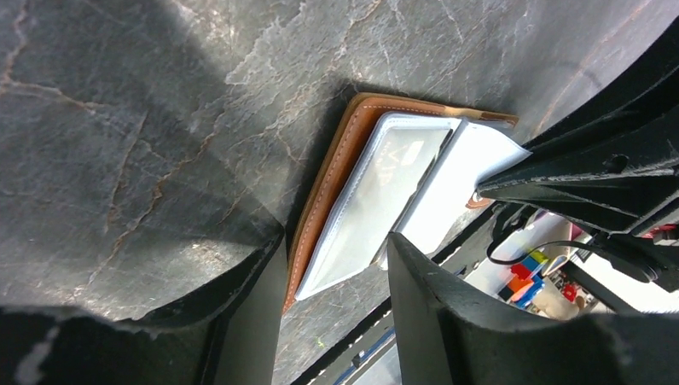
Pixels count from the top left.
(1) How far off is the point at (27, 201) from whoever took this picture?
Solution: About 80 millimetres.
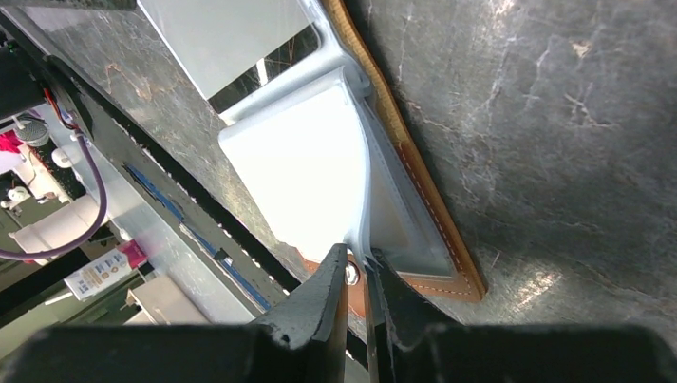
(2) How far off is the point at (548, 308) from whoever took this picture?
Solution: About 109 millimetres.
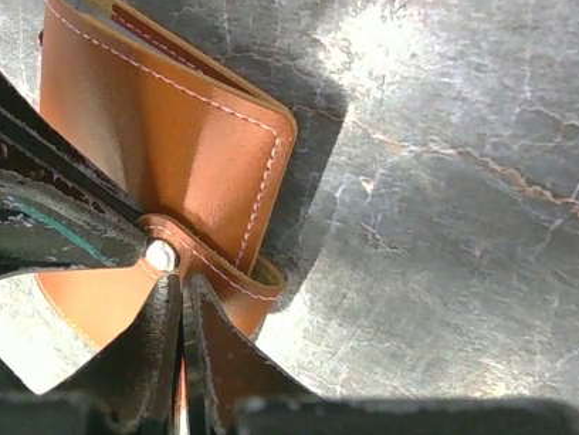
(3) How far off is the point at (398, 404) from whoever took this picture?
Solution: About 36 millimetres.
